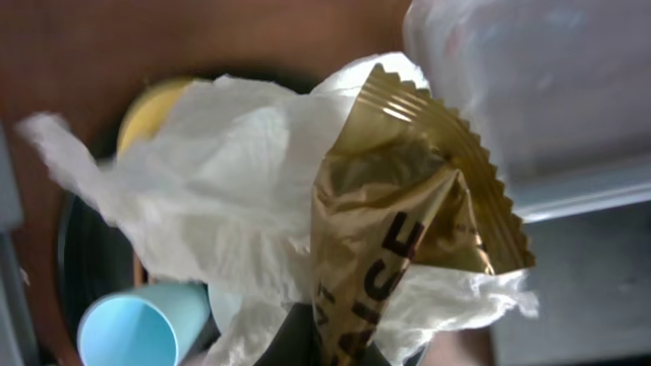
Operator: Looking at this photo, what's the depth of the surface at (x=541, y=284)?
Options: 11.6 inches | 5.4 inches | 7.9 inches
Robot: 11.6 inches
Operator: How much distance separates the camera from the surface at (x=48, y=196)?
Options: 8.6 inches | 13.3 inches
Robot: 13.3 inches
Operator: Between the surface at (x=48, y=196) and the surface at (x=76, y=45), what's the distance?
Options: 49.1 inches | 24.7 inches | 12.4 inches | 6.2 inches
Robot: 6.2 inches
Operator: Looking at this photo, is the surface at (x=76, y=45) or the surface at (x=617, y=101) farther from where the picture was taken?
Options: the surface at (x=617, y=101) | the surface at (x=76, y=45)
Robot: the surface at (x=76, y=45)
